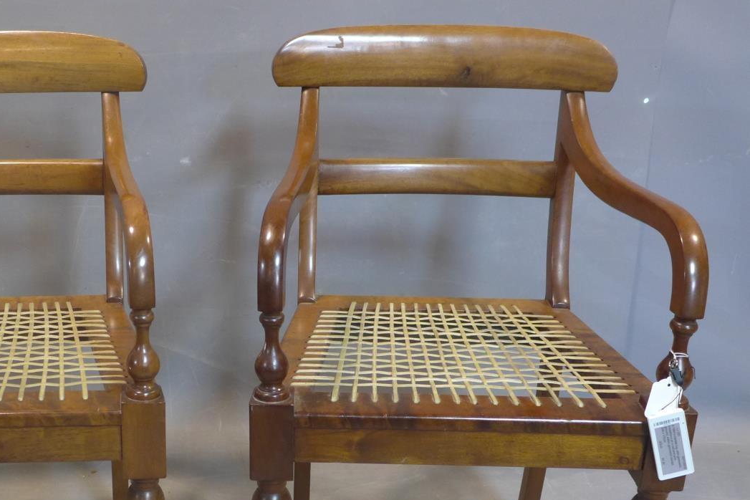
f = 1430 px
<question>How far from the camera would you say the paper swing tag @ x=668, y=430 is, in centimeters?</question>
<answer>The camera is 159.4 centimeters from the paper swing tag @ x=668, y=430.</answer>
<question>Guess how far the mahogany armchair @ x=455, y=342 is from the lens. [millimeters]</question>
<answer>Depth: 1811 millimeters.</answer>
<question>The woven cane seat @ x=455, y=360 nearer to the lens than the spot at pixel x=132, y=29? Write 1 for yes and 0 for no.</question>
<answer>1</answer>
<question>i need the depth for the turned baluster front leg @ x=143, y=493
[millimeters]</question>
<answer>Roughly 1673 millimeters.</answer>
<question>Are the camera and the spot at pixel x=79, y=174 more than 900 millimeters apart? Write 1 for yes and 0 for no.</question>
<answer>1</answer>
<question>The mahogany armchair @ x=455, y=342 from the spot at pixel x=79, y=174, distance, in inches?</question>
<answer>The distance is about 22.5 inches.</answer>
